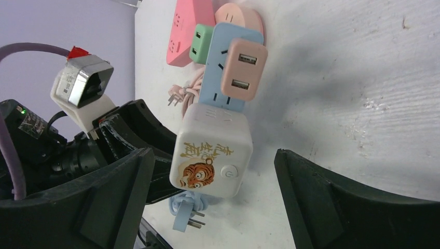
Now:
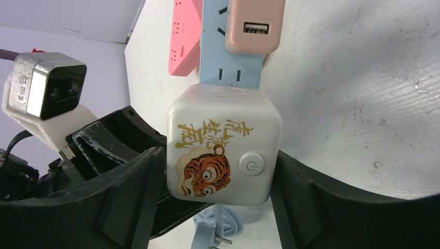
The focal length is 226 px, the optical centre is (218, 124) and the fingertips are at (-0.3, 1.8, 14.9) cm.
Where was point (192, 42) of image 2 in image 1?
[187, 42]
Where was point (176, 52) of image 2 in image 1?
[174, 45]
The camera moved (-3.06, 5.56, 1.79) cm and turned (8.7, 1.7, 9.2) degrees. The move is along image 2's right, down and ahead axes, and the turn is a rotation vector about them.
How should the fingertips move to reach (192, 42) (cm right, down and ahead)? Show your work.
Match in image 1: (187, 42)
Lens distortion: small
Without the rotation = (187, 42) rotated by (-8.7, -1.7, -9.2) degrees = (172, 85)
Shift in y = 85 - 42 = 43 px
Pixels from centre = 85 - 124 = -39 px
Depth = (focal length × move down - pixels from centre × move ahead) / shift = (226 × 5.56 - (-39) × 1.79) / 43 = (1256.56 - (-69.81)) / 43 = 1326.37 / 43 = 30.8 cm
Right of the camera = (x - centre x) × depth / focal length = (192 - 218) × 30.8 / 226 = -3.5 cm
Down from the camera = (y - centre y) × depth / focal length = (42 - 124) × 30.8 / 226 = -11.2 cm
From the fingertips = (right, down, depth) - fingertips = (-3.5, -11.2, 30.8) - (-0.3, 1.8, 14.9) = (-3.2, -13.0, 15.9) cm
Between the fingers? no
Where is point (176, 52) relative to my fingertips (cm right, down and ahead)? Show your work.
Match in image 1: (174, 45)
Lens distortion: small
Without the rotation = (174, 45) rotated by (-8.7, -1.7, -9.2) degrees = (160, 89)
Shift in y = 89 - 52 = 37 px
Pixels from centre = 89 - 124 = -35 px
Depth = (focal length × move down - pixels from centre × move ahead) / shift = (226 × 5.56 - (-35) × 1.79) / 37 = (1256.56 - (-62.65)) / 37 = 1319.21 / 37 = 35.7 cm
Right of the camera = (x - centre x) × depth / focal length = (176 - 218) × 35.7 / 226 = -6.6 cm
Down from the camera = (y - centre y) × depth / focal length = (52 - 124) × 35.7 / 226 = -11.4 cm
From the fingertips = (right, down, depth) - fingertips = (-6.6, -11.4, 35.7) - (-0.3, 1.8, 14.9) = (-6.3, -13.2, 20.8) cm
Between the fingers? no
